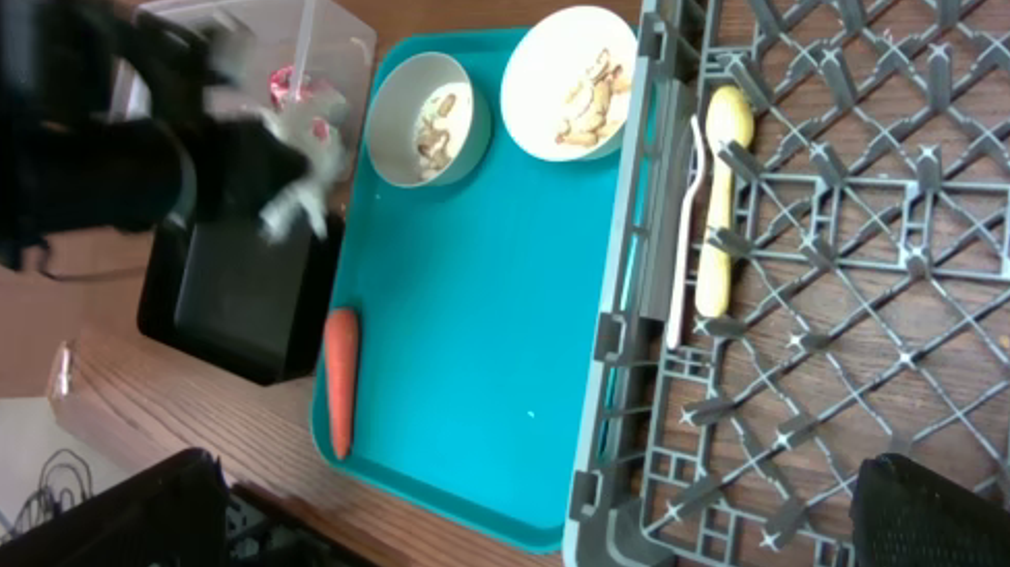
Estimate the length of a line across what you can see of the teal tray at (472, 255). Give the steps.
True size: about 41.5 cm
Edge pixels: (431, 510), (508, 29)
Apparent size = sqrt((508 - 431)^2 + (510 - 29)^2) = 487 px
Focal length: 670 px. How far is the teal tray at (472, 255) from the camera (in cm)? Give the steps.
Distance from the camera = focal length * true size / apparent size = 670 * 41.5 / 487 = 57.1 cm
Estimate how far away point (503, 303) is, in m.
0.560
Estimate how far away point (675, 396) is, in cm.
46.3
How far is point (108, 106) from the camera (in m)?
0.333
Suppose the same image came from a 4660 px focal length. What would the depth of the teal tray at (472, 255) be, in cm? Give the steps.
Distance from the camera = focal length * true size / apparent size = 4660 * 41.5 / 487 = 397.1 cm
